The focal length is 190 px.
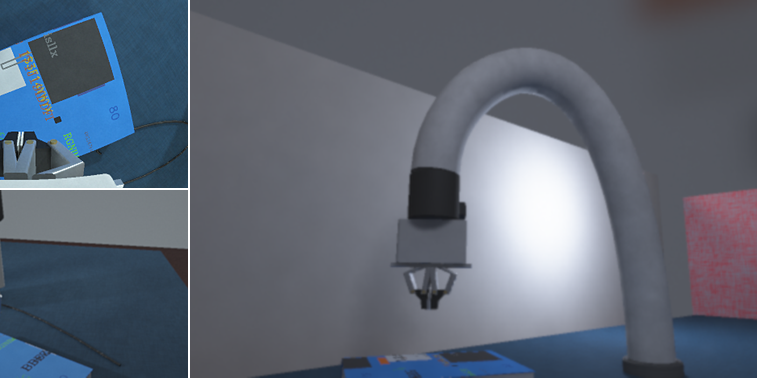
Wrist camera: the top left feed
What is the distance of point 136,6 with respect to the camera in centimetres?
24.2

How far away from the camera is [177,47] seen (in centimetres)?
27.8

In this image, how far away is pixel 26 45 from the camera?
0.183 meters

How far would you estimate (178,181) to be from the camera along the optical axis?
14.61 inches

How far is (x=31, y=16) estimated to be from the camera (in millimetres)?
205

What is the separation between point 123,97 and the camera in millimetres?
232

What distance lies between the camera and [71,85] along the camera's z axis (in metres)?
0.209
